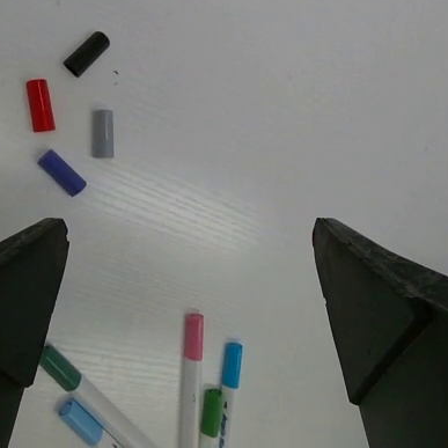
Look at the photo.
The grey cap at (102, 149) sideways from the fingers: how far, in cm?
Something like 5.9 centimeters to the left.

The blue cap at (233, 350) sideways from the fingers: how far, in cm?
Something like 2.5 centimeters to the right.

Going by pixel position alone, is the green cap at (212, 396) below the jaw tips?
Yes.

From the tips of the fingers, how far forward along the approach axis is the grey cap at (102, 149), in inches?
4.3 inches.

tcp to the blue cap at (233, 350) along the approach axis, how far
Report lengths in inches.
1.2 inches along the approach axis.

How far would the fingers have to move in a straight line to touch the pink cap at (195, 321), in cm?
The pink cap at (195, 321) is 19.0 centimeters away.

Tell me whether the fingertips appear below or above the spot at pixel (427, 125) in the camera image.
The fingertips appear below the spot at pixel (427, 125) in the camera image.

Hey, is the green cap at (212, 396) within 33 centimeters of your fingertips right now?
Yes.

